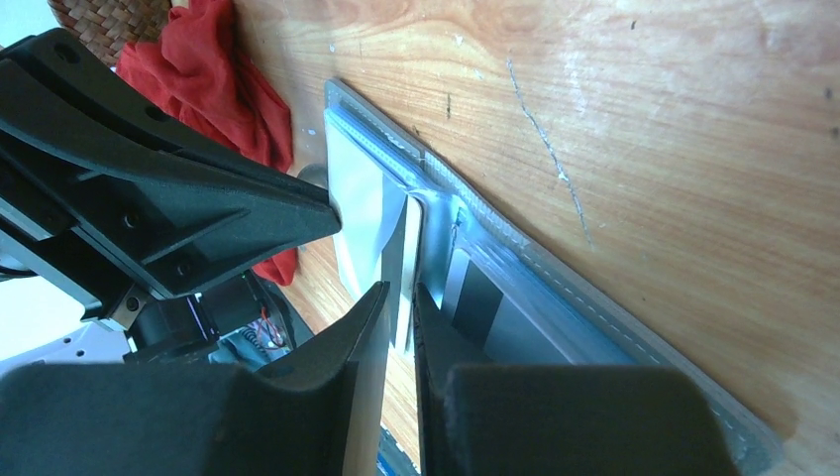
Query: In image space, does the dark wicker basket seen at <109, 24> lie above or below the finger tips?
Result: Above.
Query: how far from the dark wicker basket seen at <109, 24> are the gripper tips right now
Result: Approx. 0.348 m.
